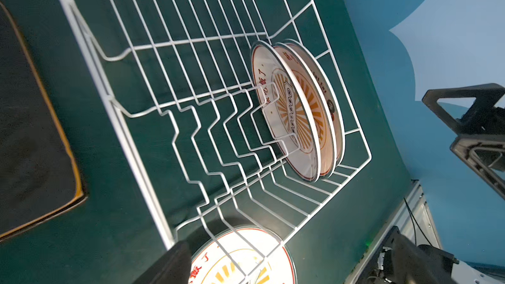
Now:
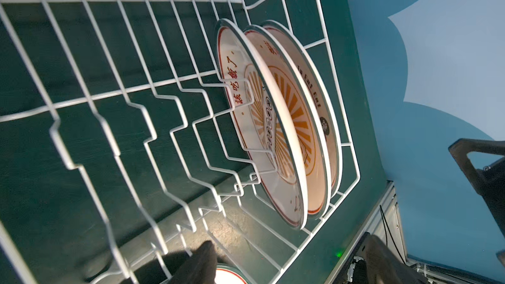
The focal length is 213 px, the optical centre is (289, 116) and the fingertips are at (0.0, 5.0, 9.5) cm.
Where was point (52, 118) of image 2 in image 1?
[159, 113]
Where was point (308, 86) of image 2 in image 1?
[316, 78]
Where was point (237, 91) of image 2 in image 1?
[266, 95]
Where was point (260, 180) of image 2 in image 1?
[289, 159]
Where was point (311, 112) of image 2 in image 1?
[319, 96]
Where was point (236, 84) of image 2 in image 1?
[265, 89]
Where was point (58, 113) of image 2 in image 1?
[161, 110]
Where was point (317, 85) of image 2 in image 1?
[322, 78]
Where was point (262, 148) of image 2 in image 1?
[287, 133]
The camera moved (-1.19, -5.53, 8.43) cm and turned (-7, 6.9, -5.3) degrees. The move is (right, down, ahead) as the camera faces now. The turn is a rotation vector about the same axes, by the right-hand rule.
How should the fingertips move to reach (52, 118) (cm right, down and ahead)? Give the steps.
Same point in image 1: (159, 113)
Lens distortion: small
Corrected for the turn = (159, 113) rotated by (7, -6.9, 5.3) degrees = (121, 71)
Disparity in x = 121 - 52 = 69 px
Pixels from centre = 121 - 289 = -168 px
Depth = (focal length × move right - pixels from centre × move ahead) / disparity = (213 × (-1.19) - (-168) × 8.43) / 69 = (-253.47 - (-1416.24)) / 69 = 1162.77 / 69 = 16.9 cm
Right of the camera ≈ -18.8 cm
Down from the camera ≈ 0.0 cm
From the fingertips = (right, down, depth) - fingertips = (-18.8, 0.0, 16.9) - (0.0, 5.0, 9.5) = (-18.8, -5.0, 7.4) cm
Between the fingers? no
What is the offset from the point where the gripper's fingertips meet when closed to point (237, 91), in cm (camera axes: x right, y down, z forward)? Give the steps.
Same point in image 1: (266, 95)
Lens distortion: small
Corrected for the turn = (266, 95) rotated by (7, -6.9, 5.3) degrees = (242, 64)
Disparity in y = 64 - 91 = -27 px
Pixels from centre = 64 - 116 = -52 px
Depth = (focal length × move down - pixels from centre × move ahead) / disparity = (213 × (-5.53) - (-52) × 8.43) / (-27) = (-1177.89 - (-438.36)) / (-27) = -739.53 / (-27) = 27.4 cm
Right of the camera ≈ -6.8 cm
Down from the camera ≈ -3.0 cm
From the fingertips = (right, down, depth) - fingertips = (-6.8, -3.0, 27.4) - (0.0, 5.0, 9.5) = (-6.8, -8.0, 17.9) cm
Between the fingers? no
